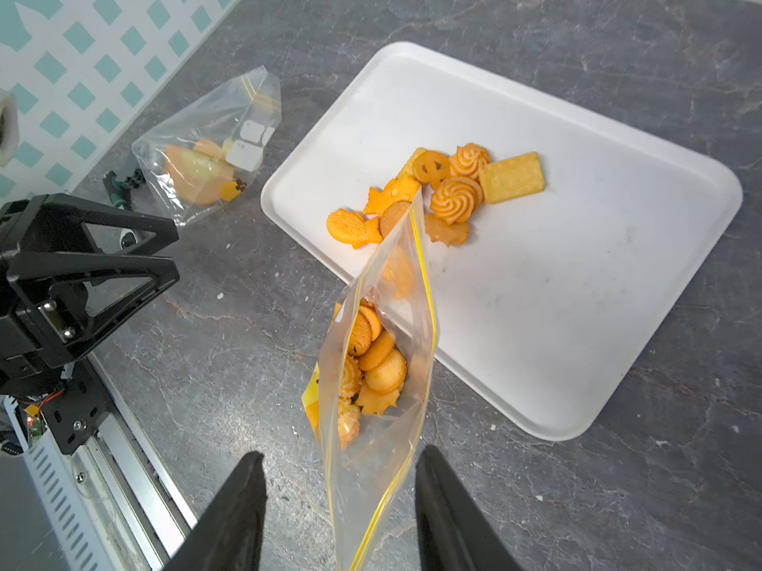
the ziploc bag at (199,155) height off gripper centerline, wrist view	Up by 1.5 inches
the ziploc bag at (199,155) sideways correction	Left by 6.1 inches
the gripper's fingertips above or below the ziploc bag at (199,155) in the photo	Below
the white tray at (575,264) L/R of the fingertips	Right
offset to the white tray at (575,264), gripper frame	Right by 8.4 inches; down by 1.3 inches; forward by 8.6 inches
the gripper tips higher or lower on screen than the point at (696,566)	Higher
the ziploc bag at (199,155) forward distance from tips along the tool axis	13.2 inches
